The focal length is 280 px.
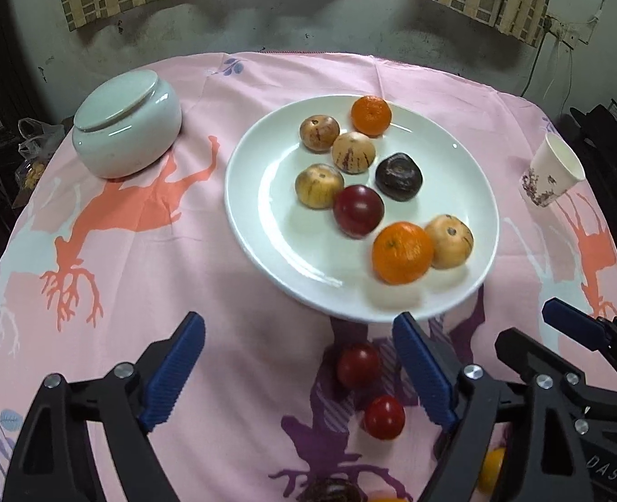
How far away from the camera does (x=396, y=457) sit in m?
0.156

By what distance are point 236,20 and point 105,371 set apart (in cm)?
92.2

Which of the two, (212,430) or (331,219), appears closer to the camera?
(212,430)

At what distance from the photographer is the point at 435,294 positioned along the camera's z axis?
20.0 cm

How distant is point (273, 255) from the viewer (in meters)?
0.209

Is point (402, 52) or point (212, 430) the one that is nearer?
point (212, 430)

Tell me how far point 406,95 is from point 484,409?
393mm

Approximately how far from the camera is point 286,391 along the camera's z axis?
17.8cm

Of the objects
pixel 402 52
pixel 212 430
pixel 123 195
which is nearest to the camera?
pixel 212 430

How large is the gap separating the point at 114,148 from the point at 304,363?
26.4 centimetres

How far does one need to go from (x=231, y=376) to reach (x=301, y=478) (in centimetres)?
9.3

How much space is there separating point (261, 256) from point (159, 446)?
0.556ft

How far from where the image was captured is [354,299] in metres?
0.202

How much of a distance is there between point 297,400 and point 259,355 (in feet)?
0.140

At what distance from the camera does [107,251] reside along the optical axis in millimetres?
213

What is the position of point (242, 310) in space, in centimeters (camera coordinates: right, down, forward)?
(-4.9, 4.5, 20.1)

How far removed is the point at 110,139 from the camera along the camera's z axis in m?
0.206

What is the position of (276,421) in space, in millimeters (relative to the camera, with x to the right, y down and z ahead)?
(-21, 120, 168)

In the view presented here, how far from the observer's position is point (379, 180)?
24.6cm

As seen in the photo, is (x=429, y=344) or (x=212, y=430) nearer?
(x=429, y=344)

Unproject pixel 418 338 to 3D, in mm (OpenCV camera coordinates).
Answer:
(42, 33, 96)

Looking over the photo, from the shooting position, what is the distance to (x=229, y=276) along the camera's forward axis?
0.692 ft

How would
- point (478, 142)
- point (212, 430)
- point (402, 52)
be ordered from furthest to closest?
point (402, 52) > point (478, 142) > point (212, 430)
